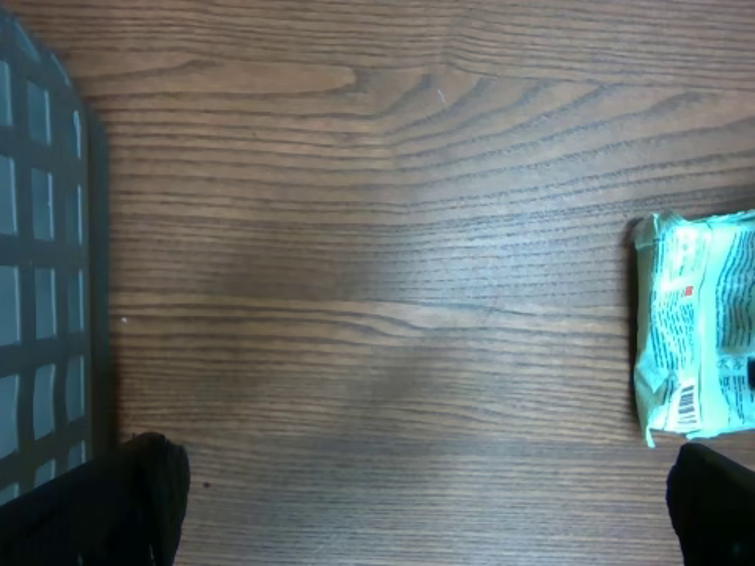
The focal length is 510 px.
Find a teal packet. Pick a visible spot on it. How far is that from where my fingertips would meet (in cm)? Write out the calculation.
Where the fingertips would meet: at (418, 466), depth ≈ 9.5 cm
Teal packet: at (713, 260), depth ≈ 24.9 cm
Ahead = object depth − fingertip depth = 24.9 − 9.5 = 15.4 cm
Right of the fingertips ≈ 14.3 cm
Down from the fingertips ≈ -4.6 cm
Distance = √(ahead² + right² + down²) = √(15.4² + 14.3² + (-4.6)²) = 21.5 cm
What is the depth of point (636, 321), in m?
0.273
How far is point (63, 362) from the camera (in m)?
0.198
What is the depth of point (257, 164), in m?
0.264
